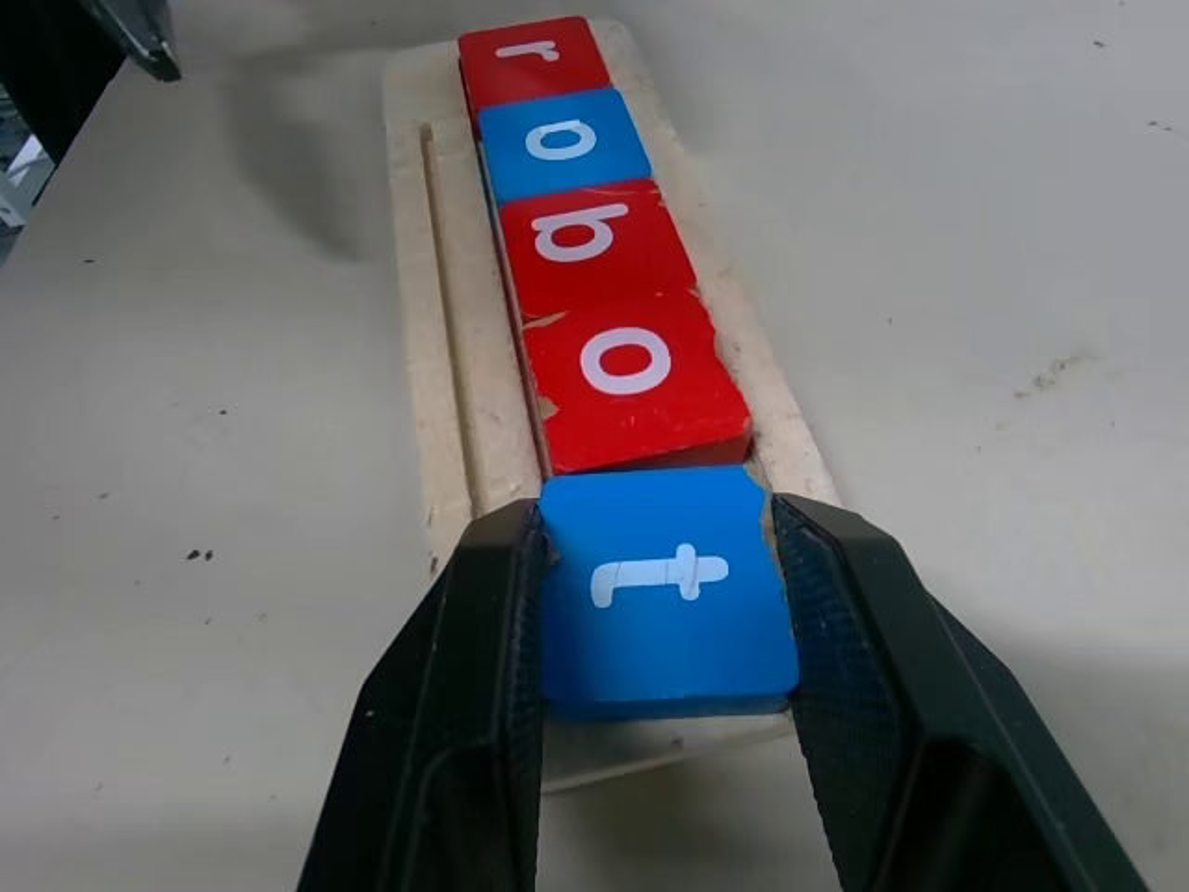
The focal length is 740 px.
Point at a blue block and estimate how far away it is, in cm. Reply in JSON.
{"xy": [641, 642], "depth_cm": 8.7}
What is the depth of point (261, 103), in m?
0.179
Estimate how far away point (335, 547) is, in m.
0.113
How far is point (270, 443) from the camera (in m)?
0.124
